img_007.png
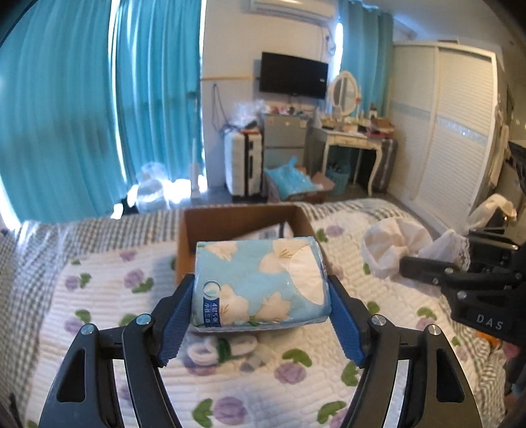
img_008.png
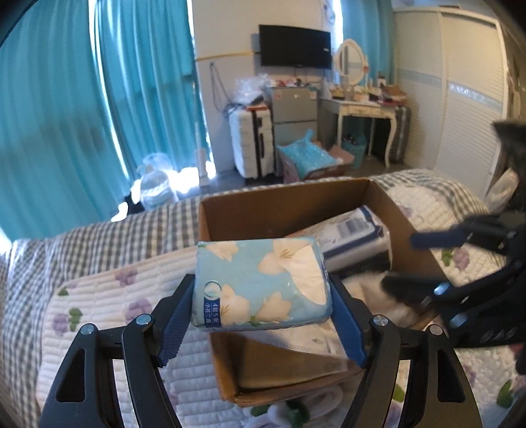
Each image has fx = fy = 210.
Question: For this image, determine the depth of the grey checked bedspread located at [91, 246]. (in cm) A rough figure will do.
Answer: around 31 centimeters

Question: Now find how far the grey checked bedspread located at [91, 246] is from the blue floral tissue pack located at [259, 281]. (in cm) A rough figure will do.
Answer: around 40 centimeters

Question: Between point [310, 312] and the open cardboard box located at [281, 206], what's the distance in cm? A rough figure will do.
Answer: around 16 centimeters

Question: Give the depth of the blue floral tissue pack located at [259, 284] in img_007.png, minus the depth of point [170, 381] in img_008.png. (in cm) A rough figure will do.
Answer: -6 centimeters

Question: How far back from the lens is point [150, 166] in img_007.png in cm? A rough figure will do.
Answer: around 182 centimeters

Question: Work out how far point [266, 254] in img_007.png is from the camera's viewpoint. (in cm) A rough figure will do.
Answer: around 12 centimeters

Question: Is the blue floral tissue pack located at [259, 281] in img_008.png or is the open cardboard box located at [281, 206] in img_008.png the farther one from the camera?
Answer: the open cardboard box

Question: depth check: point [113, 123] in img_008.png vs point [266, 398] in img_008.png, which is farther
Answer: point [113, 123] in img_008.png

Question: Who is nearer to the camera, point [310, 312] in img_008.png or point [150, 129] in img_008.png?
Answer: point [310, 312] in img_008.png

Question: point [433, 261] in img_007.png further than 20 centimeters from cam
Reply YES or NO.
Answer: NO

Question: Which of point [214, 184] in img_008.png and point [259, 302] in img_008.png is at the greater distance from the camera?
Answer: point [214, 184] in img_008.png

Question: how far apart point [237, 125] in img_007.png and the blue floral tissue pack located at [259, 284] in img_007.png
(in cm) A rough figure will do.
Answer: around 180 centimeters

